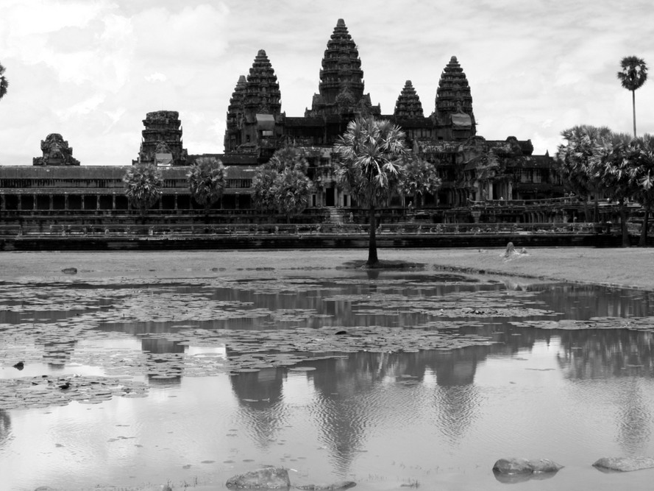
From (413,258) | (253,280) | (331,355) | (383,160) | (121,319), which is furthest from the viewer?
(413,258)

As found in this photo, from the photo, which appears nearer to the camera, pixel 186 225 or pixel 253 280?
pixel 253 280

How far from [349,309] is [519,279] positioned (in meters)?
12.2

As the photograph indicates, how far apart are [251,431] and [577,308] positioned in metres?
14.0

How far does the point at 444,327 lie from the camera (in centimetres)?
1937

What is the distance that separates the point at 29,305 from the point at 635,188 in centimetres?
4216

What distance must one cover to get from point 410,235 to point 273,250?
348 inches

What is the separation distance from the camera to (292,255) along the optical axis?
52.9 meters

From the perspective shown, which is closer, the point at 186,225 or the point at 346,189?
the point at 346,189

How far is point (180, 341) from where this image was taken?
17.3m

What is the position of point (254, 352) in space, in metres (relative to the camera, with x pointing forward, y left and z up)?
(16.07, 1.17, -1.73)

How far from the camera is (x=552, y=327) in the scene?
19334 mm

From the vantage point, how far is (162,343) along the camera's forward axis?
17143 mm

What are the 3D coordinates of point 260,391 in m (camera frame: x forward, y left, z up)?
(12.90, 0.86, -1.90)

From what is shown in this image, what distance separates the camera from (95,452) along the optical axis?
9.90 metres

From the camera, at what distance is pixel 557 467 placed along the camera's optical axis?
366 inches

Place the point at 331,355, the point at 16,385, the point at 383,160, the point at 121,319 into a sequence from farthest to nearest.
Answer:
1. the point at 383,160
2. the point at 121,319
3. the point at 331,355
4. the point at 16,385

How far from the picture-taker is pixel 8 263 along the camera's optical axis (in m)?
42.5

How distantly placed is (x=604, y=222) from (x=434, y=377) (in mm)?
58009

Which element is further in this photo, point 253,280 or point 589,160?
point 589,160

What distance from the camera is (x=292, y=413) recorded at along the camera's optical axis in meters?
11.7

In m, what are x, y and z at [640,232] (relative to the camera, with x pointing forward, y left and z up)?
(63.63, -20.13, 0.85)

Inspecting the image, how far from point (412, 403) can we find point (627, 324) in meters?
8.97
